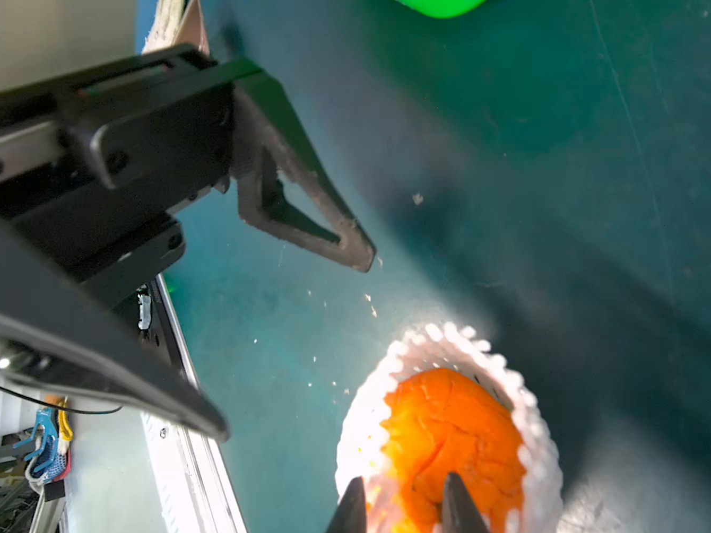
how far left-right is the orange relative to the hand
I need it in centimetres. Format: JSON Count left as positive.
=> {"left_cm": -1.7}
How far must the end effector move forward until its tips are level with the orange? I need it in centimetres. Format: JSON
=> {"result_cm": 2.5}
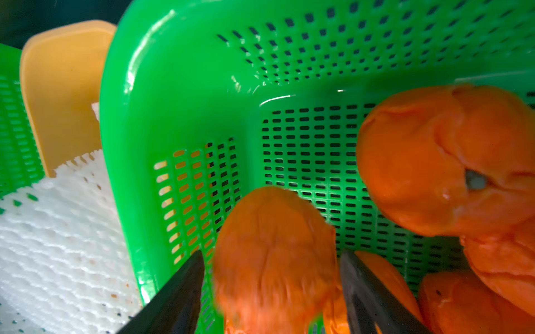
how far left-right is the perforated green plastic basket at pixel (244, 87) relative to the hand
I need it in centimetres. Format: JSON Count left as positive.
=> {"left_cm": 1.7}
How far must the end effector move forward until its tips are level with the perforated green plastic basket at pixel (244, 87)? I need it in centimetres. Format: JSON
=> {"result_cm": 7.3}
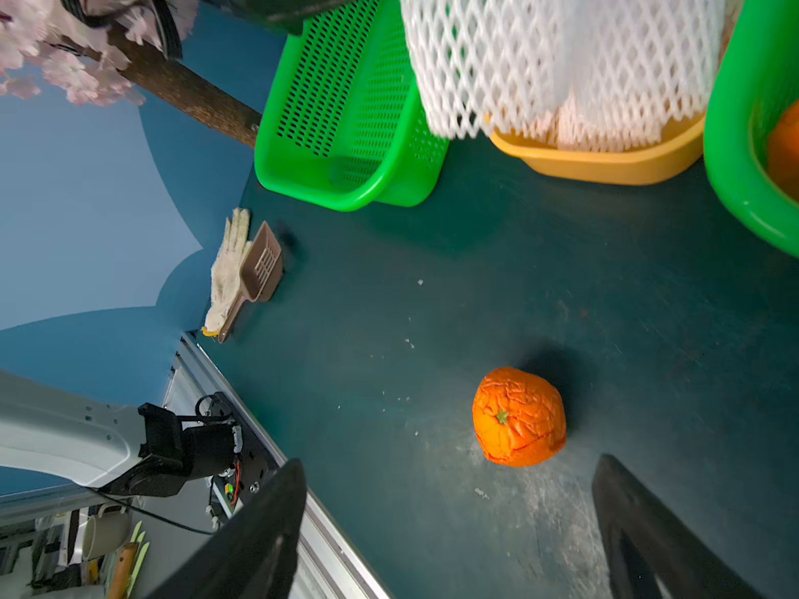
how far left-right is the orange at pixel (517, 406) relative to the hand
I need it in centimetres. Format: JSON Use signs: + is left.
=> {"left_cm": -4.8}
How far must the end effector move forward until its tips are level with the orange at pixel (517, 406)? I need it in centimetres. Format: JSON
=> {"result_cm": 10.3}
